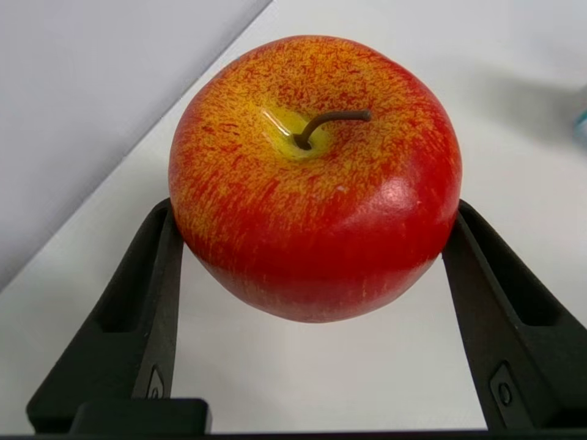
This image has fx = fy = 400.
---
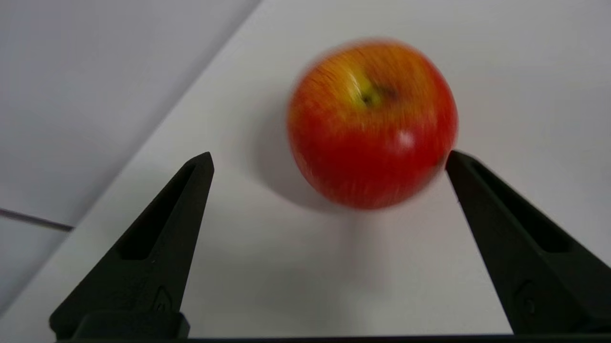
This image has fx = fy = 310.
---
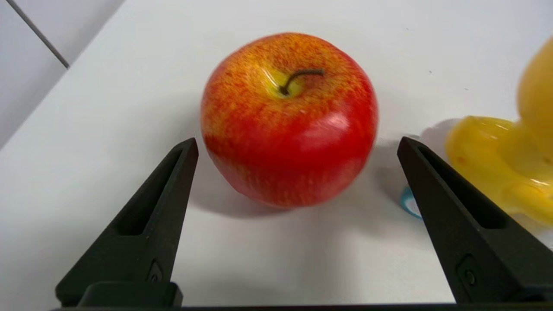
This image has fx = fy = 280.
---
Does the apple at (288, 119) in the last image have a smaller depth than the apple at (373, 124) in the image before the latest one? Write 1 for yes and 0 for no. 1
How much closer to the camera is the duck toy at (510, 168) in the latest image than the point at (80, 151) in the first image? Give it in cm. 16.8 centimeters
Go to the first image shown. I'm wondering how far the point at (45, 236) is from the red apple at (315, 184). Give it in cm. 22.9 centimeters
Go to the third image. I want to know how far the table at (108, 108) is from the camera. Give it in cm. 20.7 centimeters
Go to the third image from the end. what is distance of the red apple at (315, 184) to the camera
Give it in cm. 8.6 centimeters
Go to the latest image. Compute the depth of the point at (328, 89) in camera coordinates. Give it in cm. 10.8 centimeters
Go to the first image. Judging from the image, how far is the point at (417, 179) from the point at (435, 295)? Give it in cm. 15.2 centimeters
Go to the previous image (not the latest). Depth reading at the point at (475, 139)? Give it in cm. 19.8 centimeters
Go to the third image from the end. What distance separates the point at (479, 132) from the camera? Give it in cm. 27.6 centimeters
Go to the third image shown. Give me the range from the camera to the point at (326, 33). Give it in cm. 23.9 centimeters
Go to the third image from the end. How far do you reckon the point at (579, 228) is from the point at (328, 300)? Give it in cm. 22.2 centimeters
